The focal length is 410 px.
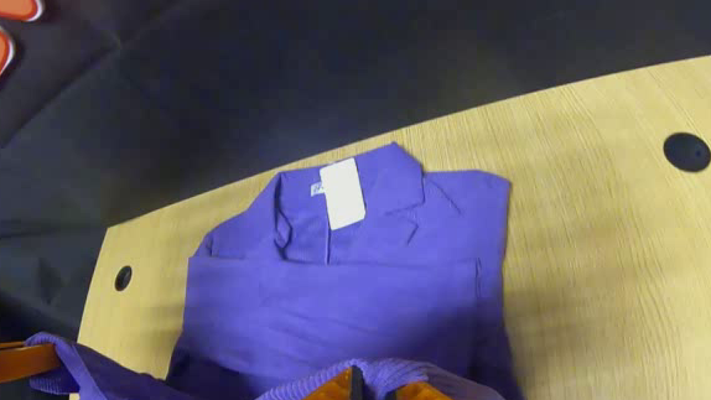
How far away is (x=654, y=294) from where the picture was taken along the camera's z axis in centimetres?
25.7

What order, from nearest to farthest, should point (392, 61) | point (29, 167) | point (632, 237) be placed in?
point (632, 237) < point (392, 61) < point (29, 167)

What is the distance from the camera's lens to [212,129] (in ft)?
1.428

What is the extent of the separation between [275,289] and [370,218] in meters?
0.138

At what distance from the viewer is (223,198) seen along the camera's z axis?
59.6cm

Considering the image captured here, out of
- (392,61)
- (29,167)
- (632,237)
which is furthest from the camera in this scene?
(29,167)

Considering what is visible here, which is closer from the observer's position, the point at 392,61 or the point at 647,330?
the point at 647,330

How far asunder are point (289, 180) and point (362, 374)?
0.418 metres

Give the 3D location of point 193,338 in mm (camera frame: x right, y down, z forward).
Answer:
(-194, 187, 418)

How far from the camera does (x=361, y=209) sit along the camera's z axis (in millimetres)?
451

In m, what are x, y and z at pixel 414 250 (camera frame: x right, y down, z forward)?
(0.059, 0.057, 0.387)

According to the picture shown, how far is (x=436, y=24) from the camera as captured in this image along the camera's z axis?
12.24 inches

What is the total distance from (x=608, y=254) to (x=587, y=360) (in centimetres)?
11.0

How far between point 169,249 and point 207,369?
0.267m

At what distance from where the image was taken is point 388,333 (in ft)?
1.083

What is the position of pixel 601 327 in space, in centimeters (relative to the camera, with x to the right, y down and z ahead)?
(20.3, 11.9, 26.6)

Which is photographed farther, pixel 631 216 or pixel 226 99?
pixel 226 99

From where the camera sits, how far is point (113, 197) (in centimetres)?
57.0

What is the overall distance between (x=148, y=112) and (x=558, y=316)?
0.460m

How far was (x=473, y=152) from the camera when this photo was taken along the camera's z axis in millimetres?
434

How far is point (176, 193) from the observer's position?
0.597 meters

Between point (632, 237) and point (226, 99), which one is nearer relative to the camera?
point (632, 237)

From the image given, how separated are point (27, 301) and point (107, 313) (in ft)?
1.913
